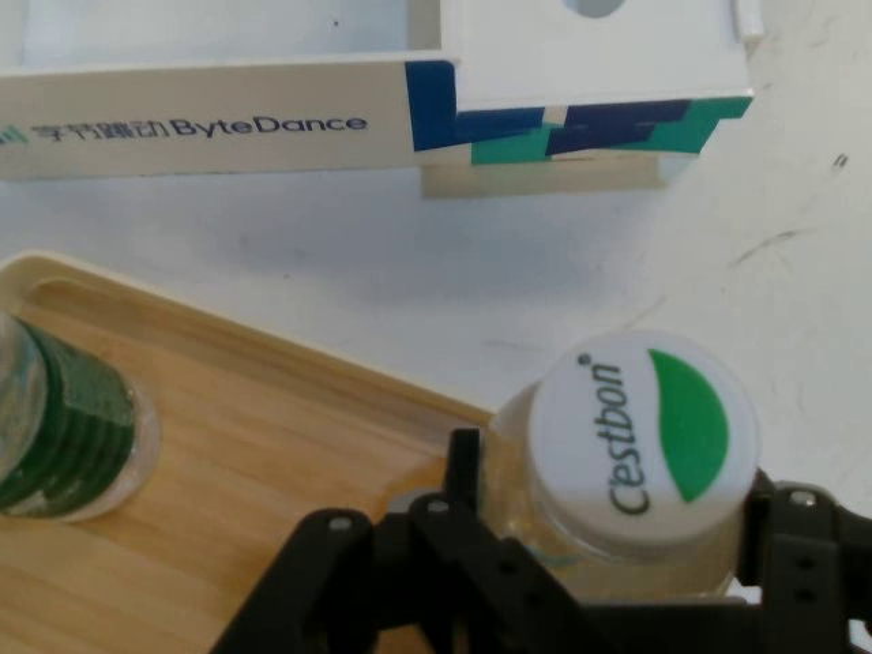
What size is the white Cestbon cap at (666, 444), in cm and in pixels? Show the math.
Real size: about 3.8 cm
Endpoints: (527, 444), (756, 444)
Size in pixels = 756 - 527 = 229 px
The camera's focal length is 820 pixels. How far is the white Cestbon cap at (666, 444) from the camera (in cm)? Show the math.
Distance = focal length * real size / size in pixels = 820 * 3.8 / 229 = 13.6 cm
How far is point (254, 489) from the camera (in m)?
0.318
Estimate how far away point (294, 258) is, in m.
0.346
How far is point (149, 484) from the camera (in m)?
0.320
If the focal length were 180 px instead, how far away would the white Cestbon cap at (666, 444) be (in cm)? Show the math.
Distance = focal length * real size / size in pixels = 180 * 3.8 / 229 = 3.0 cm
